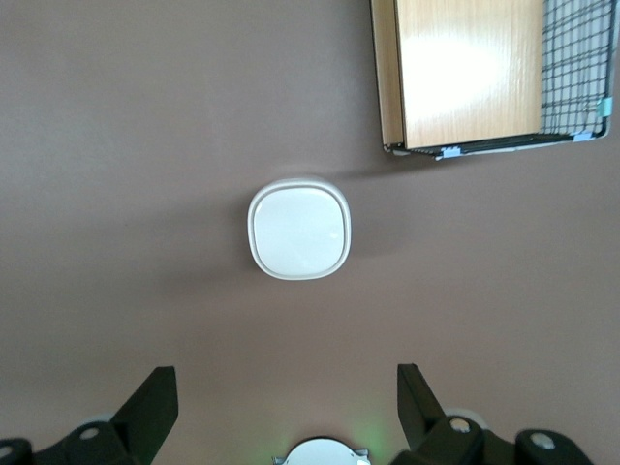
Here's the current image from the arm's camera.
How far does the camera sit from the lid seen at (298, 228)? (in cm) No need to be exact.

Approx. 48 cm

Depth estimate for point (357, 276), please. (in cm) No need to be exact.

Approx. 64 cm

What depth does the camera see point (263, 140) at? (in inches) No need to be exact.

Approx. 23 in

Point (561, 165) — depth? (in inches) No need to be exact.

Approx. 23 in

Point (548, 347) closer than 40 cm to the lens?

No

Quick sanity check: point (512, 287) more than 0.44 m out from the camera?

Yes

